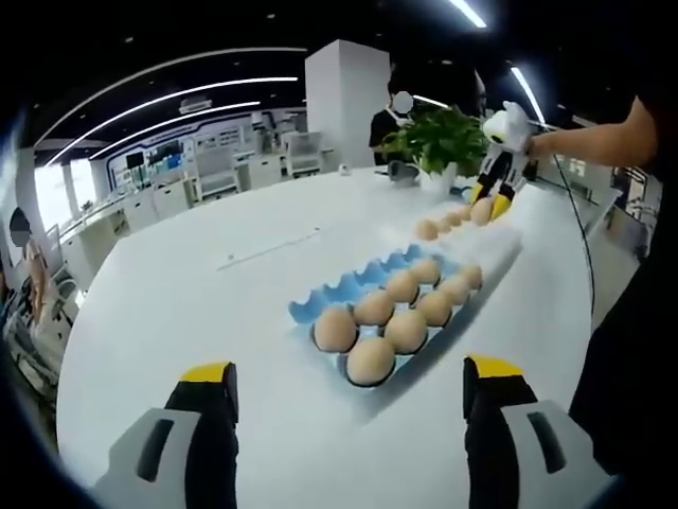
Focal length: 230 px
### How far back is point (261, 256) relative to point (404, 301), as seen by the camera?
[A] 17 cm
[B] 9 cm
A

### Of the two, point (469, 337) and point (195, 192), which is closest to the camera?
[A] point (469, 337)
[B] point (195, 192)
A

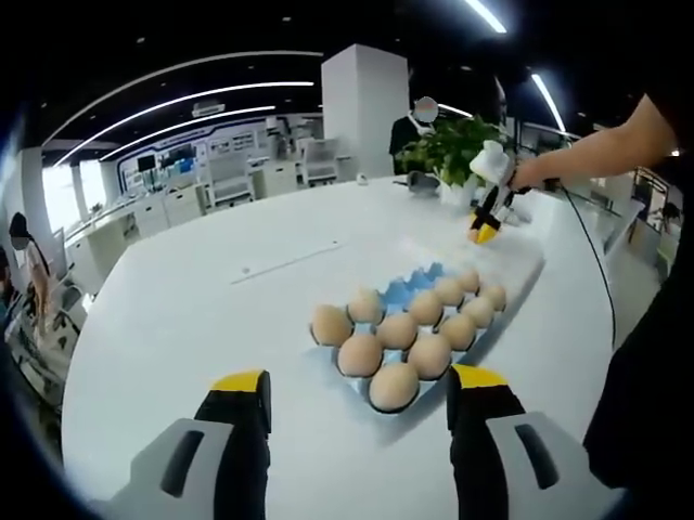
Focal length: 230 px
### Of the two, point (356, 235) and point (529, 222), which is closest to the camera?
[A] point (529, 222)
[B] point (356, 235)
B

